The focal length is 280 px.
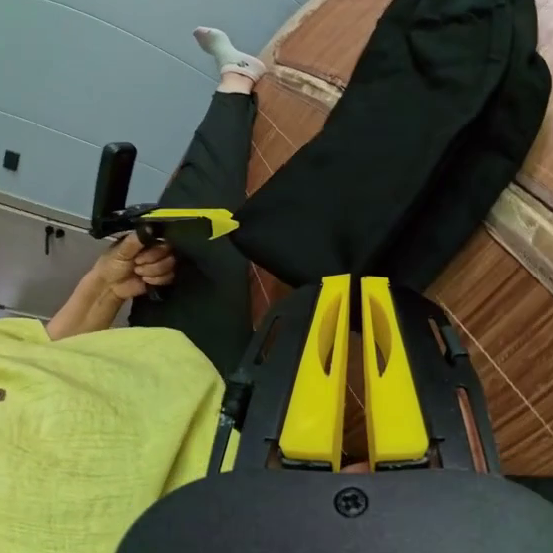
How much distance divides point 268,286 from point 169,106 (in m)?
1.17

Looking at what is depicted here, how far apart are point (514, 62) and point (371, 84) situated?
174 millimetres

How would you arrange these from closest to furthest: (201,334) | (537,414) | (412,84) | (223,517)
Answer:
(223,517)
(537,414)
(412,84)
(201,334)

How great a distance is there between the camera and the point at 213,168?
1.574 ft

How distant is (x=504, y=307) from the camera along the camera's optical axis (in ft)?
0.47

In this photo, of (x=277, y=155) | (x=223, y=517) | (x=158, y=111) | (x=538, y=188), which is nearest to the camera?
(x=223, y=517)

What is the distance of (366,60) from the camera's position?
293 mm

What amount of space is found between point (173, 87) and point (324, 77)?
98.5 cm

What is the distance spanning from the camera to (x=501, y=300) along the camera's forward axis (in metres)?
0.14

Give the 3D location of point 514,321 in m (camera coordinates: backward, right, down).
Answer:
(-0.136, 0.156, 0.030)

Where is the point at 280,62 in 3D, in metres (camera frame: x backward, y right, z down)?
(-0.535, -0.022, -0.480)

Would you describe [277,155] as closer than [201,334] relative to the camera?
No

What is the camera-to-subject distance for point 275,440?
0.06m

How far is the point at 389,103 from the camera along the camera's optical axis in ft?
0.81

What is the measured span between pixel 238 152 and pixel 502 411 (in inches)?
21.45

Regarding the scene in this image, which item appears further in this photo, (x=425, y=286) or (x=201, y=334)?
(x=201, y=334)

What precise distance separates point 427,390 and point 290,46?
721 mm

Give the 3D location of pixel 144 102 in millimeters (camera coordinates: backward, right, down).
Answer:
(-1061, -625, -742)

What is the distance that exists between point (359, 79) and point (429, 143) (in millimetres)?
173

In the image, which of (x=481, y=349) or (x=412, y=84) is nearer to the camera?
(x=481, y=349)

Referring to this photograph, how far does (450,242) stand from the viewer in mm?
172

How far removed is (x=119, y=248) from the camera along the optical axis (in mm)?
312

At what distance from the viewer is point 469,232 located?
0.535 feet
